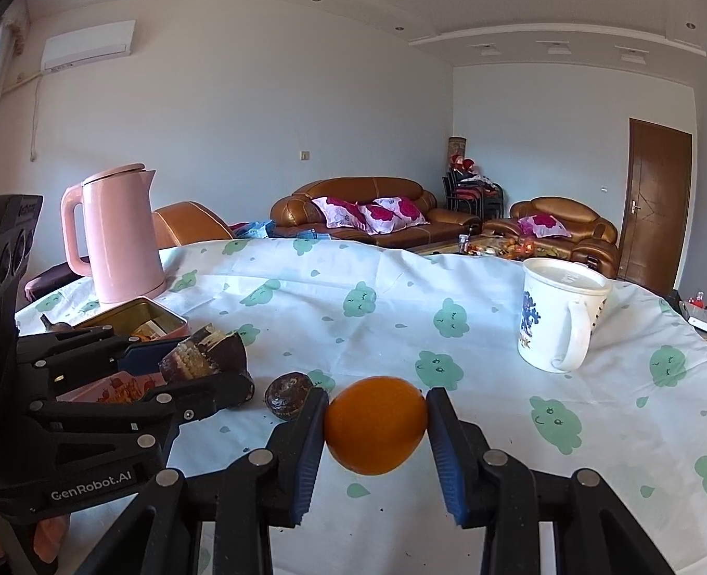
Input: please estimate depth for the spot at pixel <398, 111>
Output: 3.52 m
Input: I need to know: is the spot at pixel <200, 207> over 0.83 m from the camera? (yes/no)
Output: yes
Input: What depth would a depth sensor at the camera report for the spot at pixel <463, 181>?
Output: 3.90 m
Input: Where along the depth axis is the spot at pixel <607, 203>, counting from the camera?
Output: 2.88 m
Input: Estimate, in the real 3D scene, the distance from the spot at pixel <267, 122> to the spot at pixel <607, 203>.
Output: 3.88 m
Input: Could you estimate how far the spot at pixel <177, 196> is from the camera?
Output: 2.25 m
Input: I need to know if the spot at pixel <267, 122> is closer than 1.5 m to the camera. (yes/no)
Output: no
